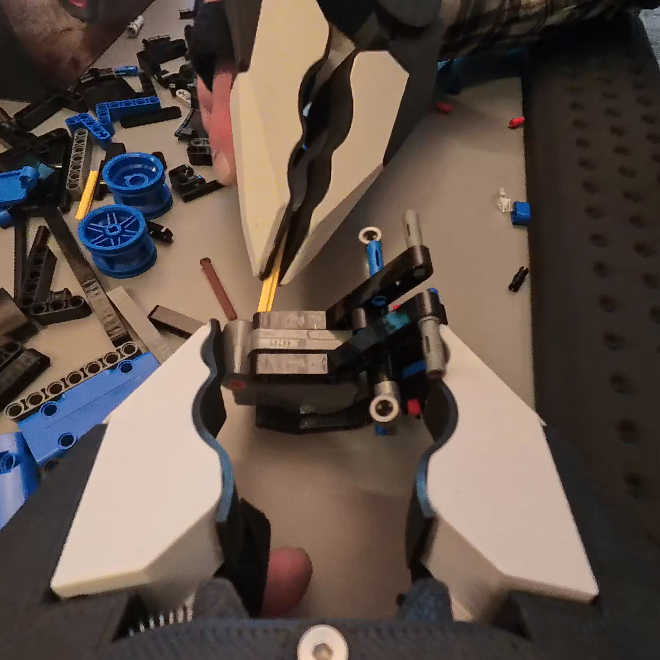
### I'm wondering how far the black-and-grey partly built brick assembly at pixel (314, 358) is from the thin yellow plastic axle rod at pixel (267, 295).
A. 3.1 centimeters B. 5.4 centimeters C. 16.4 centimeters D. 9.5 centimeters
A. 3.1 centimeters

### Checking: how far is pixel (218, 543) from my camera right now?
A. 4.2 centimeters B. 6.7 centimeters
B. 6.7 centimeters

### does pixel (564, 529) exceed 20 centimeters in distance from the camera
A. Yes B. No
B. No

### Which is the far one, the black-and-grey partly built brick assembly at pixel (314, 358) or the grey worktop at pixel (461, 180)?
A. the black-and-grey partly built brick assembly B. the grey worktop
B. the grey worktop

